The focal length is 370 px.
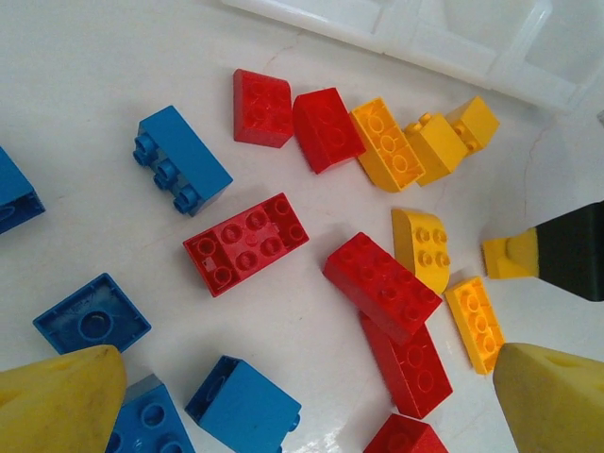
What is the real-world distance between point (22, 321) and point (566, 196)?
46.8 cm

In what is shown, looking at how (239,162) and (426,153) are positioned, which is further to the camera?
(426,153)

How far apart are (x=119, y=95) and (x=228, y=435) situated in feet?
0.591

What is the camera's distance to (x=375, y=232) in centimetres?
26.0

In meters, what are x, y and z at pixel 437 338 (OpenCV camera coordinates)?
(0.096, 0.080, 0.263)

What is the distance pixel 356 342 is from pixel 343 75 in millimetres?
193

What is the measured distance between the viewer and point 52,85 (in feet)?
0.613

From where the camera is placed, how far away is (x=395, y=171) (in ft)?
0.835

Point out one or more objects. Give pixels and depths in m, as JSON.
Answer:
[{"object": "red brick", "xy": [406, 437], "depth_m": 0.208}, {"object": "tray", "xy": [453, 39], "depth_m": 0.281}]

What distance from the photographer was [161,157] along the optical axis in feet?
0.595

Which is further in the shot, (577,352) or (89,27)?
(577,352)

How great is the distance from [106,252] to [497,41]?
33.4 cm

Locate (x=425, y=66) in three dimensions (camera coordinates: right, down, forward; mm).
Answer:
(97, -126, 291)

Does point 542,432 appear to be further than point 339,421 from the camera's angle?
No

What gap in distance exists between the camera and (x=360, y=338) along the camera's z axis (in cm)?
23.4

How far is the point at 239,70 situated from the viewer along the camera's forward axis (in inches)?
8.90

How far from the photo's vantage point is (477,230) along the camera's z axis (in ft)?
1.015

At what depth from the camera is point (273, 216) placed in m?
0.206
